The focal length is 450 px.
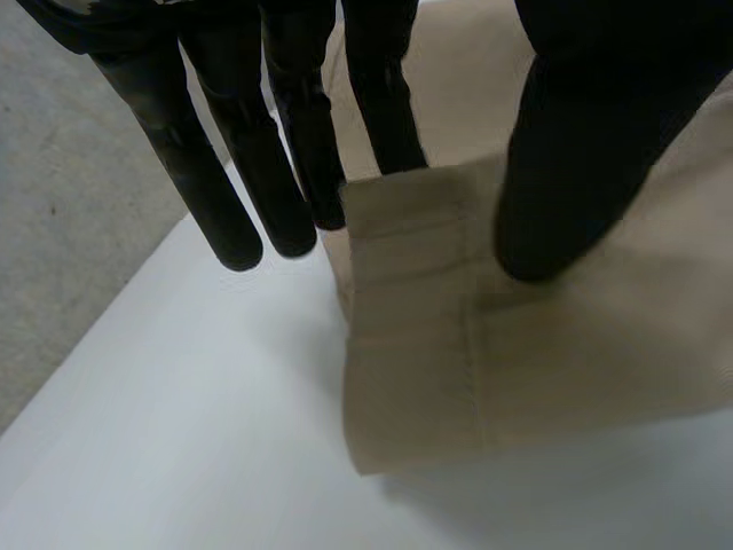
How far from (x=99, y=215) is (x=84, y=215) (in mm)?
14

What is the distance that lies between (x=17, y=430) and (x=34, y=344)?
84mm

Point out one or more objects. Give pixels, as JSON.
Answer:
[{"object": "leg hem", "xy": [424, 287]}]

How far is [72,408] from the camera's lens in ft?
1.19

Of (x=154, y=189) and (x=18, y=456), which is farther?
(x=154, y=189)

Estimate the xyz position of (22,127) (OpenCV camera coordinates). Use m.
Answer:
(-0.330, -0.144, 0.425)

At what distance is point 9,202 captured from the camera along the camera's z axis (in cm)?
42.8

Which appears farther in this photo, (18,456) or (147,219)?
(147,219)

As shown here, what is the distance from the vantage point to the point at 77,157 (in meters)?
0.46

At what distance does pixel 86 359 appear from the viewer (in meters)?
0.42

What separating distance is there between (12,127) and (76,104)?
60mm

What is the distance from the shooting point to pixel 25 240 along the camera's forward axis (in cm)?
44.0

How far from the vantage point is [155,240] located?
0.51 meters

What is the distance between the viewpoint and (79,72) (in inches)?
17.54

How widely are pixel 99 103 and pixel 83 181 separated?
8.2 centimetres

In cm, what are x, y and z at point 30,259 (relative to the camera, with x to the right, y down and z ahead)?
(-33.6, -1.9, 44.4)

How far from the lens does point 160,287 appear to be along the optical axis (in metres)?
0.41
